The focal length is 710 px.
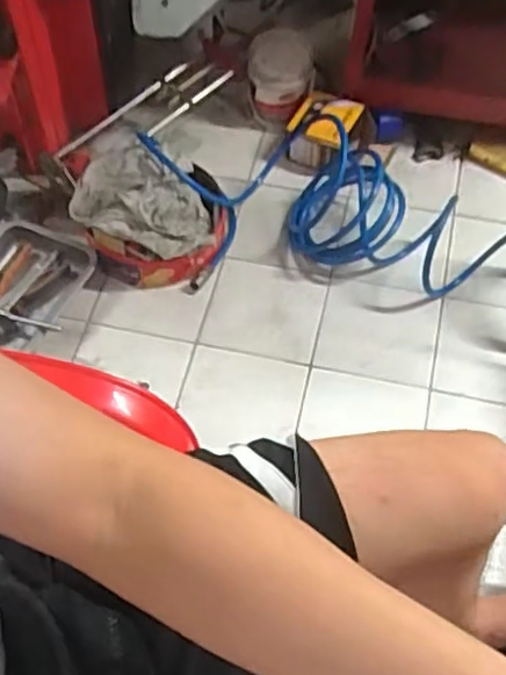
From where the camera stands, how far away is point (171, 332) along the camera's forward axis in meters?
1.233

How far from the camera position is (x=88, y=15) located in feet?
3.992

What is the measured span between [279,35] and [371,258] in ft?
1.570

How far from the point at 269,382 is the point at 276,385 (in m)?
0.012

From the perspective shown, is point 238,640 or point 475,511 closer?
point 238,640

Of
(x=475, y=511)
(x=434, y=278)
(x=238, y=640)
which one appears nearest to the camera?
(x=238, y=640)

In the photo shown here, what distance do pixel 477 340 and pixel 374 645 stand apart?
0.982 m

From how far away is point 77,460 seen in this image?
0.318m

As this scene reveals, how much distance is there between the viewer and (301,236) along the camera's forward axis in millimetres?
1313

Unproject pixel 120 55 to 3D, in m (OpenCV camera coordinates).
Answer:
(-0.233, -0.476, 1.287)

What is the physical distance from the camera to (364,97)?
1.435 meters

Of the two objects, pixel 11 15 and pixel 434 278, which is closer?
pixel 11 15

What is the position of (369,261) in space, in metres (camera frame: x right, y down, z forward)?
(0.204, -0.126, 1.314)

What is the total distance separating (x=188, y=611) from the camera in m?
0.338

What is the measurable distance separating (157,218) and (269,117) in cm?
41.3

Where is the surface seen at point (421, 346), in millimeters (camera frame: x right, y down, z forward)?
(283, 23, 1236)

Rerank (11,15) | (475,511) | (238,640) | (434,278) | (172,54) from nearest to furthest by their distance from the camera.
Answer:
(238,640), (475,511), (11,15), (434,278), (172,54)

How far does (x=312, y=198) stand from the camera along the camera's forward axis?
1383mm

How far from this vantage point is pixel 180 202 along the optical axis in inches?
49.36

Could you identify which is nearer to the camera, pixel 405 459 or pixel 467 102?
pixel 405 459

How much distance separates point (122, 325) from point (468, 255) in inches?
24.55

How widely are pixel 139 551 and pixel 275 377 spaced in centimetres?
86.4

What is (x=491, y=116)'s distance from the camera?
143.6 cm
